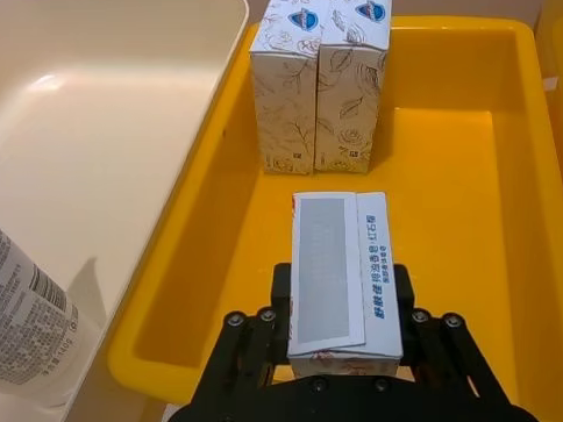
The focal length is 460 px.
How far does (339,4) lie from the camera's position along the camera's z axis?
24.5 centimetres

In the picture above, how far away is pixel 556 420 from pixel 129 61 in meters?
0.39

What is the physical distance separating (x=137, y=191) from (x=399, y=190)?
182mm

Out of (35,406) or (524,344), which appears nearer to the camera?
(524,344)

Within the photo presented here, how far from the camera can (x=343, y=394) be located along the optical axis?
0.396ft

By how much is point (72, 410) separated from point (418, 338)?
0.12 meters

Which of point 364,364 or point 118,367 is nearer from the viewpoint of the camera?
point 364,364

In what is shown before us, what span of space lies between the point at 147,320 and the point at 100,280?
0.12 meters

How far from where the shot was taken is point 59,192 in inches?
13.42

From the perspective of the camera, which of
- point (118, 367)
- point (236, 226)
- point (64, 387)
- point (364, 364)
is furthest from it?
point (236, 226)

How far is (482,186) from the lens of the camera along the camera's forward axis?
28.3 centimetres

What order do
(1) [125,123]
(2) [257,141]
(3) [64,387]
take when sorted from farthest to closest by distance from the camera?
(1) [125,123] > (2) [257,141] > (3) [64,387]

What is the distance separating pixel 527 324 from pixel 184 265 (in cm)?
16.1

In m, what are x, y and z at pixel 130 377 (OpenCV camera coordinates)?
(-0.056, 0.062, 0.176)

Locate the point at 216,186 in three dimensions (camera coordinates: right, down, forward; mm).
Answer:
(-34, -13, 248)

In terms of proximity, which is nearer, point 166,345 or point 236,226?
point 166,345

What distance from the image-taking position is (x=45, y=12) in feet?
1.24

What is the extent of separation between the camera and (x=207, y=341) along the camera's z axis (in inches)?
9.80

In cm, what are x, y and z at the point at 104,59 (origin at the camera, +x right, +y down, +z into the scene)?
(-15.5, -13.3, 40.4)

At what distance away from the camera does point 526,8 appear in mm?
294

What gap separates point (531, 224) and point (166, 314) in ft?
0.56

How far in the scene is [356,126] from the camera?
10.43 inches

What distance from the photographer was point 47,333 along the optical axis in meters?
0.22
